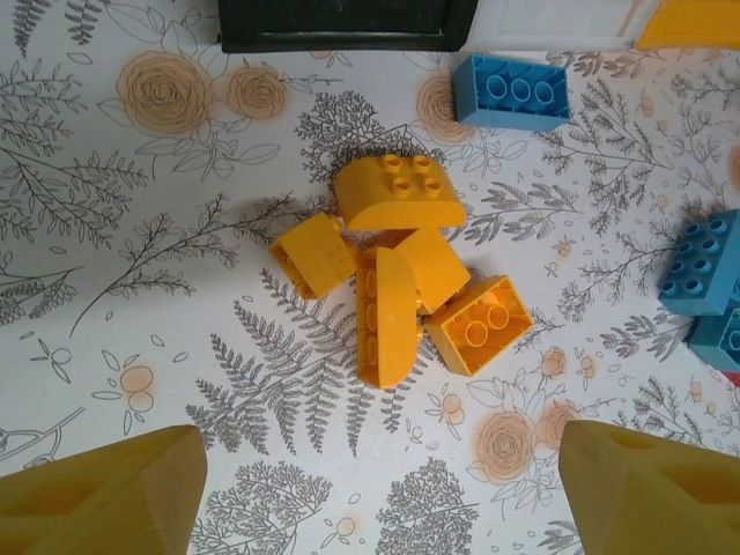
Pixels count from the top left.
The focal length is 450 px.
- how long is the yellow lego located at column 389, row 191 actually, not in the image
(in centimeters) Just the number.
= 5.8
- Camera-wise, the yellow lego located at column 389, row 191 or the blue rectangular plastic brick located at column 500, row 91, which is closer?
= yellow lego
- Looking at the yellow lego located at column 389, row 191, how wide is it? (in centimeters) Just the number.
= 3.4
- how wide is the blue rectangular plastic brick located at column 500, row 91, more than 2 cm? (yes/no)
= Yes
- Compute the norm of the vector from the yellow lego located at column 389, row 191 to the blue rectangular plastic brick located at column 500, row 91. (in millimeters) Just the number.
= 96
